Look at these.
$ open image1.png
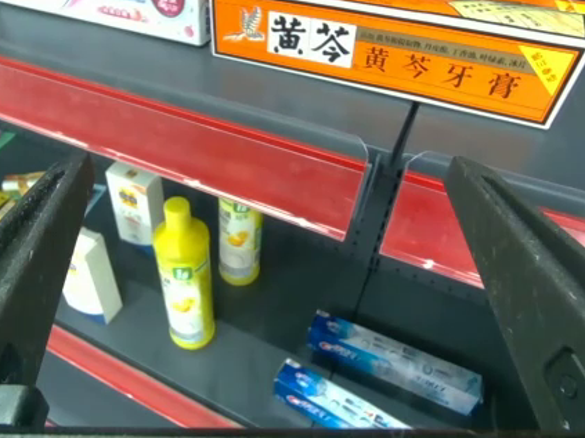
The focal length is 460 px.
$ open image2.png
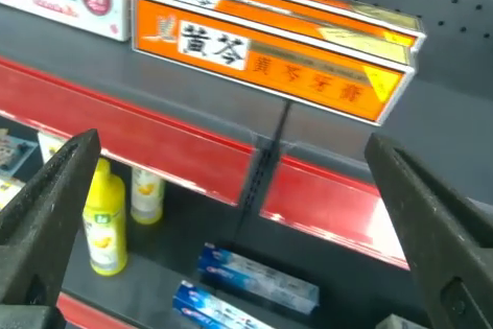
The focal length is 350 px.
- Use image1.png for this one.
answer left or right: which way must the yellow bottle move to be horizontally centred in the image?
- Right
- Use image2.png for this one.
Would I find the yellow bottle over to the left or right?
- Left
